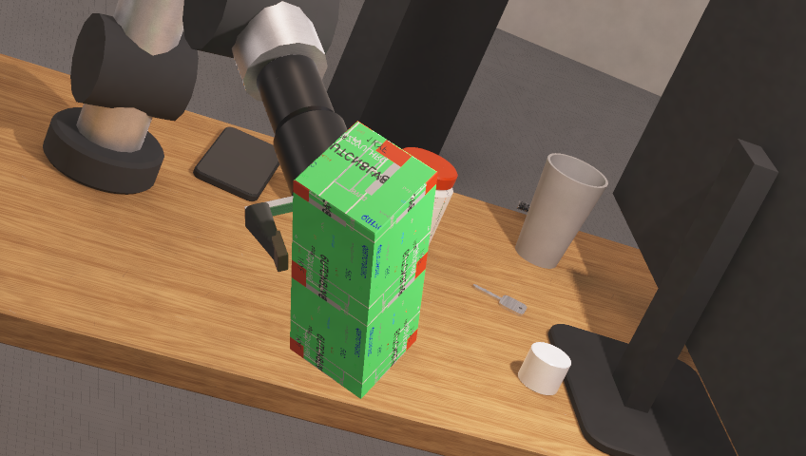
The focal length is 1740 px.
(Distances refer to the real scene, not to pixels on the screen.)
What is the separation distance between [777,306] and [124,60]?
0.623 m

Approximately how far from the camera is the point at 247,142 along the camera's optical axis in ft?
6.082

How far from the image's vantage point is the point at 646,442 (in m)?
1.607

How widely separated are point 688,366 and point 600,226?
2038 mm

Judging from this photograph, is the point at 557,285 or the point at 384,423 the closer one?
the point at 384,423

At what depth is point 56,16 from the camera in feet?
11.946

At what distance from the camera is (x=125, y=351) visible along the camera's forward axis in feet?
4.666

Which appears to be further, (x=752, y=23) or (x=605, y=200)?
(x=605, y=200)

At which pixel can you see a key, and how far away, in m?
(506,302), 1.770 m

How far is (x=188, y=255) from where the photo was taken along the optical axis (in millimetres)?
1595

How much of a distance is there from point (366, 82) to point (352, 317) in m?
2.397

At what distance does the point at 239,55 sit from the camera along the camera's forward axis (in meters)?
1.306

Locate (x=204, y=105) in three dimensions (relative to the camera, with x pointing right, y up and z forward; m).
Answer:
(-0.403, 0.248, 3.537)

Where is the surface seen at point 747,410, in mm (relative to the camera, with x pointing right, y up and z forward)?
(293, -156, 1481)

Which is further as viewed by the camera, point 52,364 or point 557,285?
point 52,364

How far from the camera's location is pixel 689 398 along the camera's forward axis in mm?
1726

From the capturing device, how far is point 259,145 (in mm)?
1857

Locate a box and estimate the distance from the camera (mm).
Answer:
(359, 256), 1132 mm

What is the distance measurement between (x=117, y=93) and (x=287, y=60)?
361 millimetres
